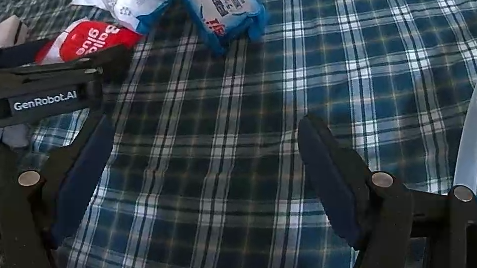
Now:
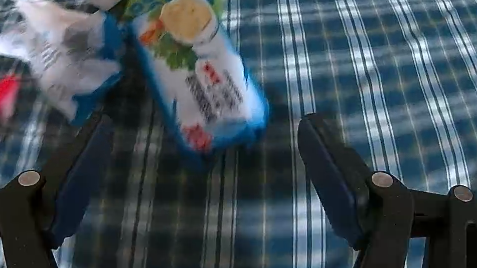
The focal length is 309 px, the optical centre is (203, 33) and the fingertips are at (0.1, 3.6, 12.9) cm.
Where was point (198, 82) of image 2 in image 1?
out of view
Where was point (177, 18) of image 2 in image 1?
out of view
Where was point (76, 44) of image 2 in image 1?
out of view
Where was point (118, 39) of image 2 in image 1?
out of view
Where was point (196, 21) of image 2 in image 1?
out of view
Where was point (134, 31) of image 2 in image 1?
out of view
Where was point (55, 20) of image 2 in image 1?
out of view
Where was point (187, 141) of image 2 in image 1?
[209, 29]
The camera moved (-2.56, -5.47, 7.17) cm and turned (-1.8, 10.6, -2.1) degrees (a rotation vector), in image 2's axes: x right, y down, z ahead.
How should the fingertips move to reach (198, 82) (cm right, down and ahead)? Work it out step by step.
Match in image 1: out of view, so can't triangulate
Depth by eye ~ 13.6 cm
Right of the camera = (x - centre x) * depth / focal length = (198 - 203) * 13.6 / 309 = -0.2 cm
Down from the camera = (y - centre y) * depth / focal length = (82 - 33) * 13.6 / 309 = 2.2 cm
Offset = (right, down, depth) - fingertips = (-0.2, 2.2, 13.6) - (0.1, 3.6, 12.9) = (-0.3, -1.4, 0.7) cm
Between the fingers? maybe
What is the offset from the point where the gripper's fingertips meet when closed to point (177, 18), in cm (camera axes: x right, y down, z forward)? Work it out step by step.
Match in image 1: out of view, so can't triangulate
Depth by eye ~ 15.6 cm
Right of the camera = (x - centre x) * depth / focal length = (177 - 203) * 15.6 / 309 = -1.3 cm
Down from the camera = (y - centre y) * depth / focal length = (18 - 33) * 15.6 / 309 = -0.8 cm
Offset = (right, down, depth) - fingertips = (-1.3, -0.8, 15.6) - (0.1, 3.6, 12.9) = (-1.4, -4.4, 2.7) cm
Between the fingers? no
